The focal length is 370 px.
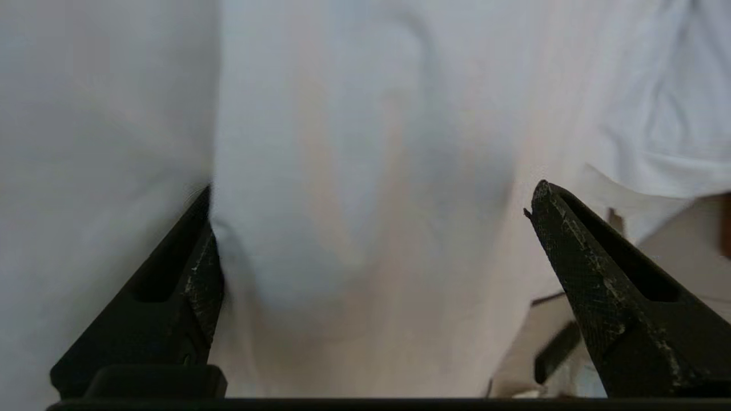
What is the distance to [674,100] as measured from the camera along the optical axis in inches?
12.32

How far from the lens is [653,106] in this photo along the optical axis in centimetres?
31.7

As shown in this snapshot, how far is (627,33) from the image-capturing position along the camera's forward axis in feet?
1.000

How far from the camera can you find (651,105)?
0.316 meters

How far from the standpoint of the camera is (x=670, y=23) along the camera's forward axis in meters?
0.308

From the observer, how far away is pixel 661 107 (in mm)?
316
